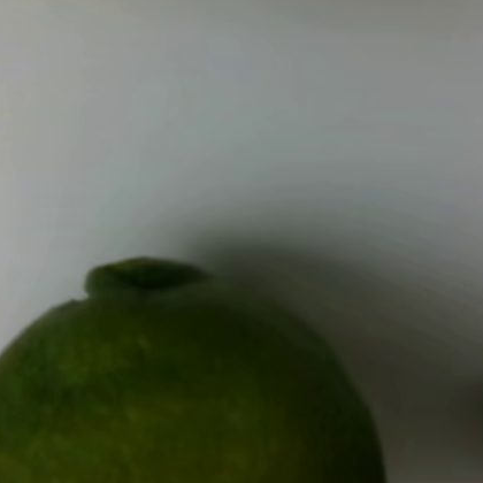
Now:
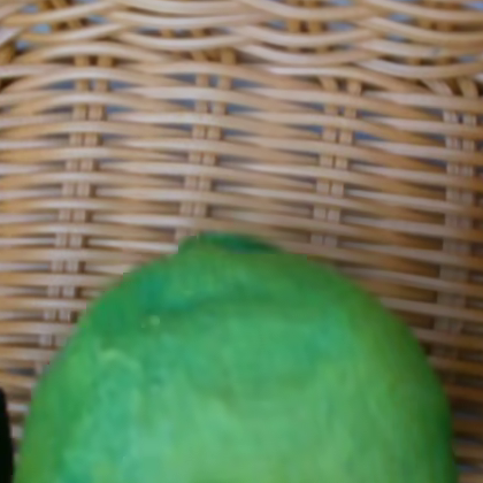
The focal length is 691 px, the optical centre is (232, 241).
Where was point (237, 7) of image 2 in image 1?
out of view
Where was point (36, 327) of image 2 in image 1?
out of view
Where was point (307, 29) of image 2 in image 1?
out of view
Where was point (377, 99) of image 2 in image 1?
out of view
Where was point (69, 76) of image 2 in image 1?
out of view
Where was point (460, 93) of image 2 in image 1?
out of view
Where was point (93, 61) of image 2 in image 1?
out of view
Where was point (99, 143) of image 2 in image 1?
out of view
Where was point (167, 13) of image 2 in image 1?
out of view
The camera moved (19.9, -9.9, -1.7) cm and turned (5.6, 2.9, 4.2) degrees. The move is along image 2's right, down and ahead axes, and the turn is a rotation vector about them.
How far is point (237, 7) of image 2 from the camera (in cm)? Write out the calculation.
Match in image 1: out of view, so can't triangulate
Estimated depth ≈ 16.8 cm
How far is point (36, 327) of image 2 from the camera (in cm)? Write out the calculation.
Match in image 1: out of view, so can't triangulate
Estimated depth ≈ 17.0 cm
